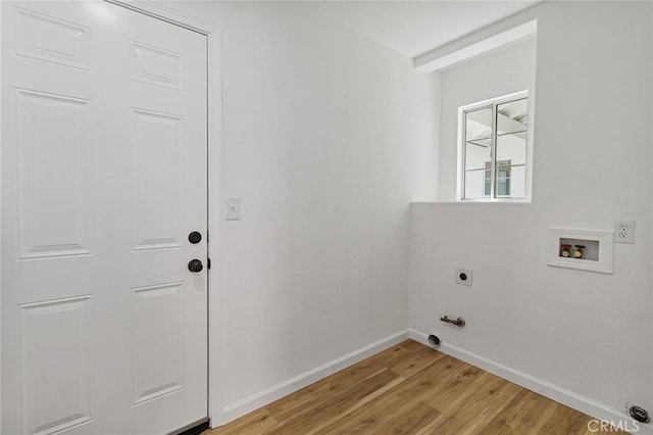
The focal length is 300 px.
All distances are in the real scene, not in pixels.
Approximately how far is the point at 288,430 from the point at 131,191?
1479 mm

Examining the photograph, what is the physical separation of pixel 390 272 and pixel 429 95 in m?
1.72

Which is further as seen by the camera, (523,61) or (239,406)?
(523,61)

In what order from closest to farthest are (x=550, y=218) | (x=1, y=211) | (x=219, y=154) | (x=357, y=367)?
(x=1, y=211), (x=219, y=154), (x=550, y=218), (x=357, y=367)

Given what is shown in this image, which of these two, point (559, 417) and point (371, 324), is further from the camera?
point (371, 324)

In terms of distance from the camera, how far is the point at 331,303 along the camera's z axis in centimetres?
220

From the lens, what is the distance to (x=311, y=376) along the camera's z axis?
6.81 feet

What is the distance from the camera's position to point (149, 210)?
1.46 meters

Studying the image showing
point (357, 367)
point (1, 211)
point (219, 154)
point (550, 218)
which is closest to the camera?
point (1, 211)

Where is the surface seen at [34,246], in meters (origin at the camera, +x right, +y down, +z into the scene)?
(-1.17, 0.12, 1.22)

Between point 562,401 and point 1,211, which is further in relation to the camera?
point 562,401

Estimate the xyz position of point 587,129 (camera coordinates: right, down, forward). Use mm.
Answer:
(1544, -523, 1801)

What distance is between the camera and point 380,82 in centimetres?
246

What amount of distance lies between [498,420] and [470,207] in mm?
1381

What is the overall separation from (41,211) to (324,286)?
61.5 inches

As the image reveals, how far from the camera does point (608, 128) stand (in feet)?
5.66

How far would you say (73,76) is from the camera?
1.26 meters

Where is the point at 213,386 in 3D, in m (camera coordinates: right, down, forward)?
(-0.62, 0.92, 1.66)

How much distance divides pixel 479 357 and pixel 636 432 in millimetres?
841

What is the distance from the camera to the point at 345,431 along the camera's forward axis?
1654 mm

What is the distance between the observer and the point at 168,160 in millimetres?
1507

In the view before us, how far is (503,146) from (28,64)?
3151 millimetres

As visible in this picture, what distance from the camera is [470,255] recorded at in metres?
2.36
